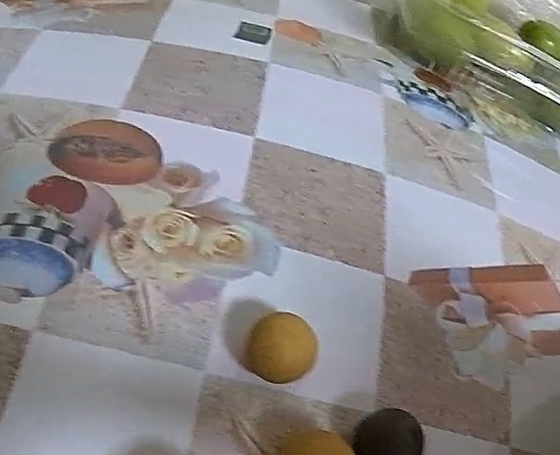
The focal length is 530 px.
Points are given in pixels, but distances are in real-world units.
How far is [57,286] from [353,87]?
7.98 inches

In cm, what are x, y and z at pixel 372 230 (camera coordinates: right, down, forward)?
(4.3, 0.0, 24.3)

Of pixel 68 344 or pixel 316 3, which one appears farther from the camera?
pixel 316 3

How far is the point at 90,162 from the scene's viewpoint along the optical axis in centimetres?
23.0

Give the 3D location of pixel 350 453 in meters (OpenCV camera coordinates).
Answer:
(0.025, 0.072, 0.162)

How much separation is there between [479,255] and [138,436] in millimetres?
182

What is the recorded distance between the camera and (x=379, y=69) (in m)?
0.32

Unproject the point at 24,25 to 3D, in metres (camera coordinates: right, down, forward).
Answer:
(-0.146, -0.135, 0.287)

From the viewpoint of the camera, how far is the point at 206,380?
0.18 m

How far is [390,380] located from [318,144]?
0.12 meters

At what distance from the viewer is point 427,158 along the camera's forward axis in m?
0.28

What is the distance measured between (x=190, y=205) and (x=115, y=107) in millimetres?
72

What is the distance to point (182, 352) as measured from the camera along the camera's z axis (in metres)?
0.19

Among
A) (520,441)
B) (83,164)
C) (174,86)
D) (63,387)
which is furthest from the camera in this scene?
(174,86)

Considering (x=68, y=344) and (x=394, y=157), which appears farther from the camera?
(x=394, y=157)

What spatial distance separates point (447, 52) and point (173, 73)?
177 millimetres

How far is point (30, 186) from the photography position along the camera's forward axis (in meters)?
0.21

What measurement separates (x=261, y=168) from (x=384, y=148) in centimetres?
7.2

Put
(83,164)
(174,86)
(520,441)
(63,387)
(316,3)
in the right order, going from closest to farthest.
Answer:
1. (63,387)
2. (520,441)
3. (83,164)
4. (174,86)
5. (316,3)

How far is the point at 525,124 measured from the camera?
338 mm

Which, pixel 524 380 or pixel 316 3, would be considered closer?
pixel 524 380

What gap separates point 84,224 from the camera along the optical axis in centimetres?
20.8

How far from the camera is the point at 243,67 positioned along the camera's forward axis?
29.2 centimetres
